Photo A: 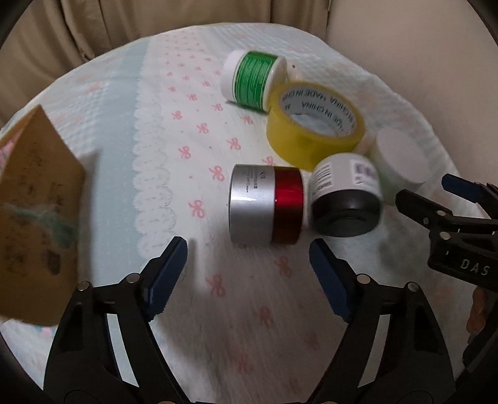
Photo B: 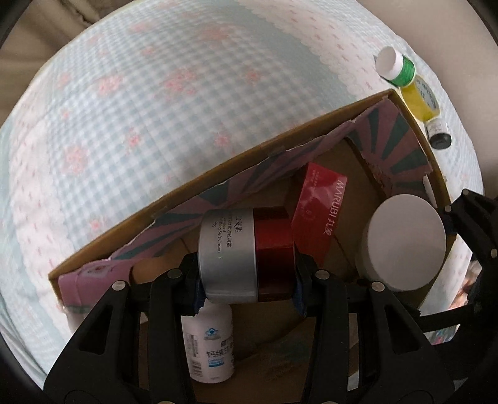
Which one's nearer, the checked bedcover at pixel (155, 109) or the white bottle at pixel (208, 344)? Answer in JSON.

{"answer": "white bottle"}

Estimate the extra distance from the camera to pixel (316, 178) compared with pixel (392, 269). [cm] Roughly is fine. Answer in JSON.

{"answer_cm": 7}

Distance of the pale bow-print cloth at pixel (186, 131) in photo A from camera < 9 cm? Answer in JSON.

{"answer": false}

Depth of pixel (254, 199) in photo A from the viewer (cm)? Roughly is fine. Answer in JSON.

{"answer_cm": 10}

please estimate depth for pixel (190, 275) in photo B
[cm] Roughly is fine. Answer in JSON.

{"answer_cm": 8}

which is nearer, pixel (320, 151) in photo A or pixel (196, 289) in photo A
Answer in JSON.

{"answer": "pixel (196, 289) in photo A"}

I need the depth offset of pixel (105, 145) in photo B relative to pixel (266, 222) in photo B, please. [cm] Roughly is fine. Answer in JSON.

{"answer_cm": 9}

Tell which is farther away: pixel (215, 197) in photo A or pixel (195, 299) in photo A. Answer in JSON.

{"answer": "pixel (215, 197) in photo A"}

